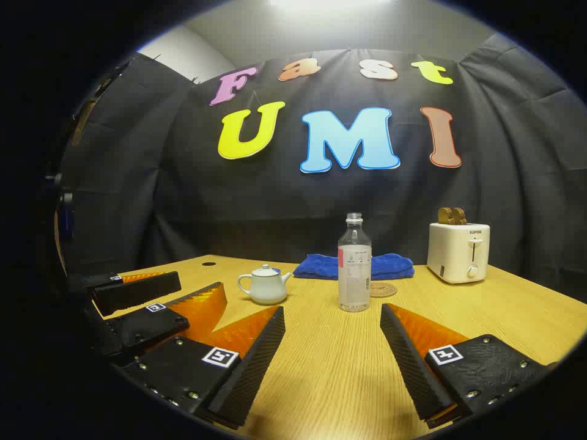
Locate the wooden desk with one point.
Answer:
(329, 373)

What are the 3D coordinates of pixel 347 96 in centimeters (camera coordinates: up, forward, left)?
(57.8, 61.9, -18.9)

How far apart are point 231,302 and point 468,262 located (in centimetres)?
52.5

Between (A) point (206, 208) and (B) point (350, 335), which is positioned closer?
(B) point (350, 335)

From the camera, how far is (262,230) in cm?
71.2

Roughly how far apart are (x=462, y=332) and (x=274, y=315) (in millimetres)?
270

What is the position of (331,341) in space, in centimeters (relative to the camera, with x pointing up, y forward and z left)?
(-18.9, 21.3, -4.2)

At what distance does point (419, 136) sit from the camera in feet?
1.740

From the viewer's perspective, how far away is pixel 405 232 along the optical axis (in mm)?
552

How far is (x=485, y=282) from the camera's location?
0.885 feet

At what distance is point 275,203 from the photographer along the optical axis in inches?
27.05

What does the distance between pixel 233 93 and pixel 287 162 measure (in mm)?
640

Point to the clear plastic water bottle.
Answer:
(354, 264)

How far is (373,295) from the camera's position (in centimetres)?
34.5

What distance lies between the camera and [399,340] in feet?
0.263

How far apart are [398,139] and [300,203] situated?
0.436m

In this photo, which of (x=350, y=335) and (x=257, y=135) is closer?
(x=350, y=335)

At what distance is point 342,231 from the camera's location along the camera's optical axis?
61.8 cm

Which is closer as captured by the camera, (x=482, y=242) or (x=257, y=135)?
(x=482, y=242)
